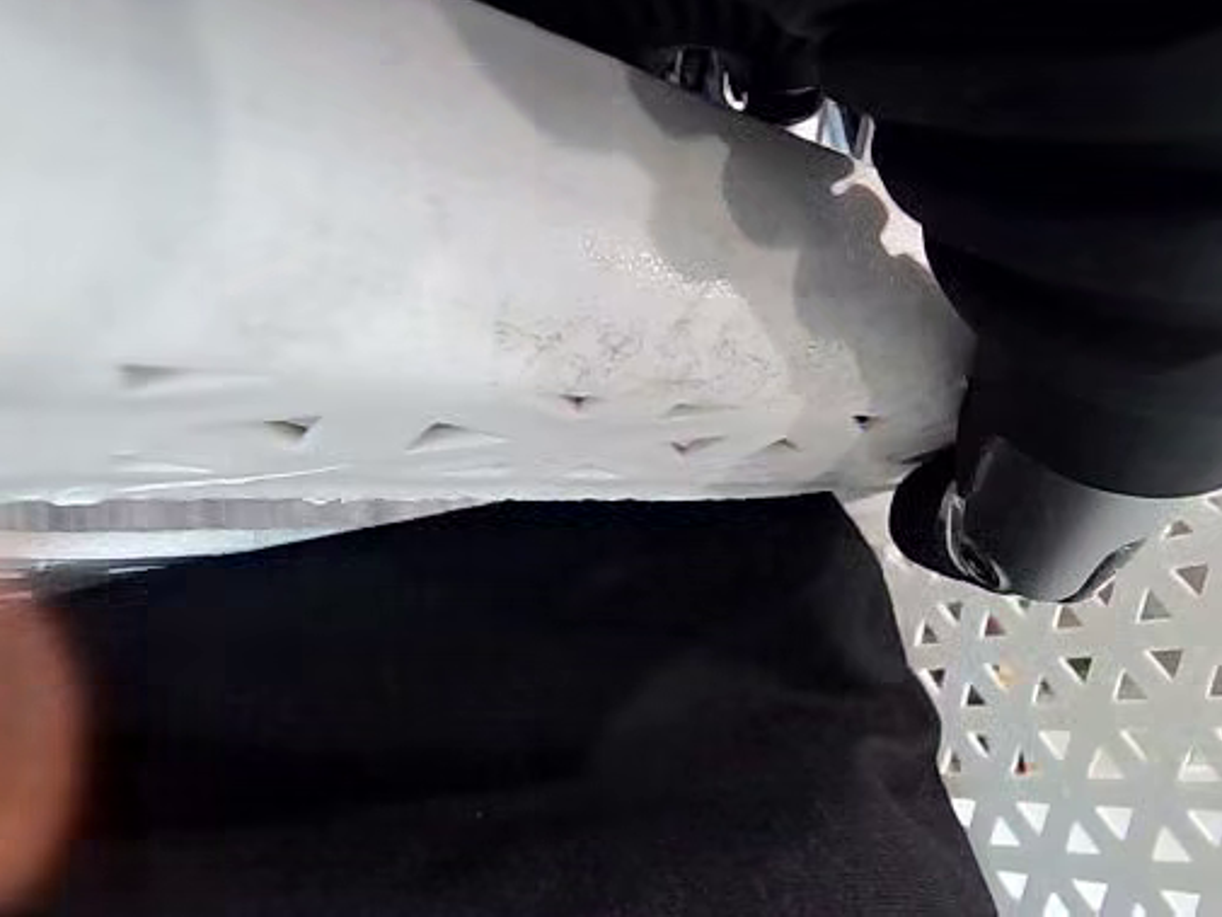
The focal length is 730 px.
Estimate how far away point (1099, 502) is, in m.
0.070
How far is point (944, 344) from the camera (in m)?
0.082
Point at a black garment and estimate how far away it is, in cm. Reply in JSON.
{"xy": [395, 661], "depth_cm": 10.3}
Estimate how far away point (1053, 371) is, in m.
0.061
